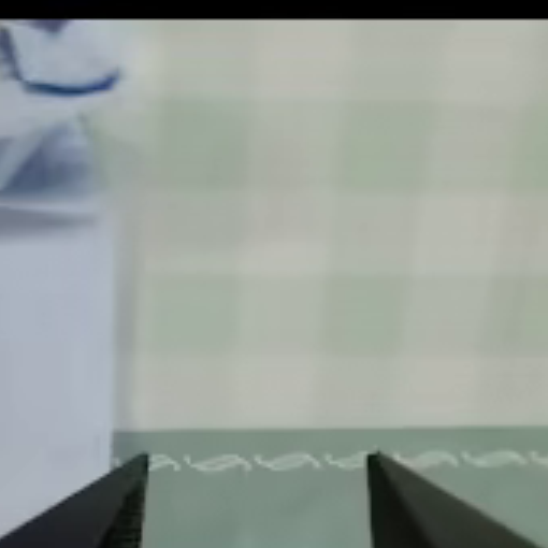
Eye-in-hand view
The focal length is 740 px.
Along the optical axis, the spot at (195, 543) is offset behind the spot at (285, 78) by 5.5 cm.
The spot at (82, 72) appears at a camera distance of 32.2 cm.
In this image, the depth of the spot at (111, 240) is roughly 34.1 cm.
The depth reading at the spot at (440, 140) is 34.6 cm.
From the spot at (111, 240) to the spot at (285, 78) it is 10.6 cm.
